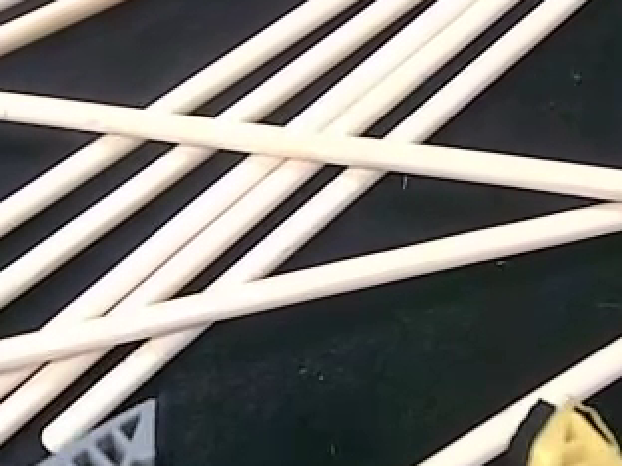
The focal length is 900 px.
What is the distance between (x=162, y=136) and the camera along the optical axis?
179 mm

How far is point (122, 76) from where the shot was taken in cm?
19.0

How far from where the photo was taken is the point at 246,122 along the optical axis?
0.183 meters

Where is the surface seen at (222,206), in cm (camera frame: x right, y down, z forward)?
(-1.7, -0.5, 17.7)

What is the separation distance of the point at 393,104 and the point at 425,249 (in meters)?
0.032

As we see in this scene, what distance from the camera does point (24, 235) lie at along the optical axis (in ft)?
0.577

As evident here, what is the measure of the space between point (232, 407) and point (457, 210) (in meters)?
0.058

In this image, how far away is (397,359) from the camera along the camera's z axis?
0.169 m

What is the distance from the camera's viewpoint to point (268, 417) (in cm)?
16.5

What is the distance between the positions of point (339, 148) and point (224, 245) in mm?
29

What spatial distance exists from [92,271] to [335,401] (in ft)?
0.176

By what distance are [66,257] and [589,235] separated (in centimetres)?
10.0

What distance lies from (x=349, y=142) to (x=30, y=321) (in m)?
0.071

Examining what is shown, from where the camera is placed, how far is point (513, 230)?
17.4cm

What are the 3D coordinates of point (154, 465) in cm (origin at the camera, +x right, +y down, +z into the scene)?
(-2.1, 3.1, 11.7)

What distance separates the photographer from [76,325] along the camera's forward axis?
165mm

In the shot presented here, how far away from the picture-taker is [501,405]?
0.167 metres

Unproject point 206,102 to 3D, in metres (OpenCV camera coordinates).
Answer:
(-0.022, -0.027, 0.187)
